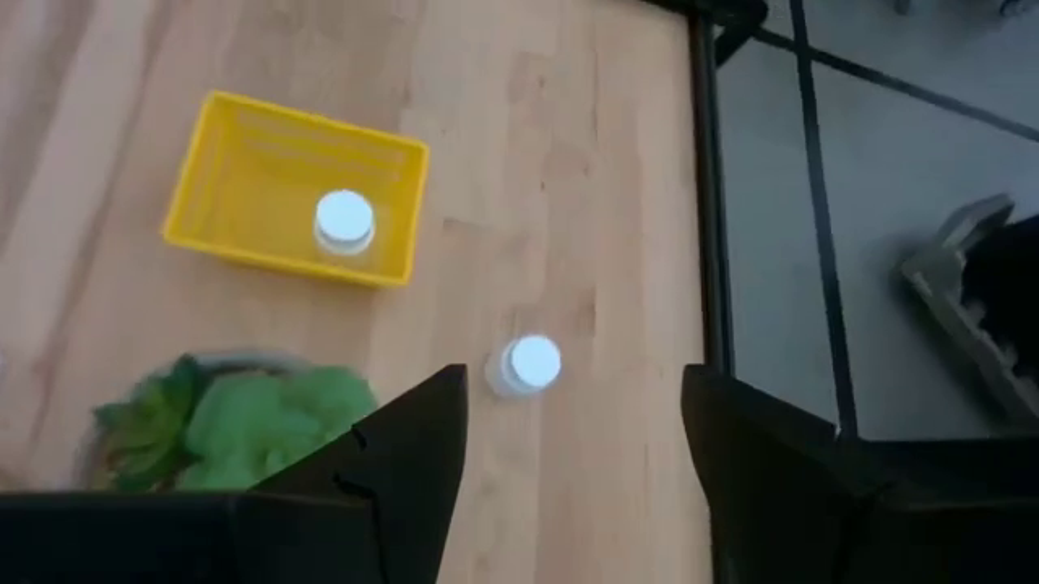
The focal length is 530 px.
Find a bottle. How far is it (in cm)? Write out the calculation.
Location: (525, 367)
Opposite edges: (511, 341), (537, 394)
Span in pixels = sqrt((537 - 511)**2 + (394 - 341)**2) = 59 px
Physical span ~ 4.2 cm
Distance from the camera = focal length * physical span / span in pixels = 530 * 4.2 / 59 = 37.7 cm
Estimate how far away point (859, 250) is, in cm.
179.3
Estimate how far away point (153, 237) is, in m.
0.37
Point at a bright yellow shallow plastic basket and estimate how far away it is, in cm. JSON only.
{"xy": [276, 154], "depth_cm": 40.1}
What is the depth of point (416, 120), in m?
0.46
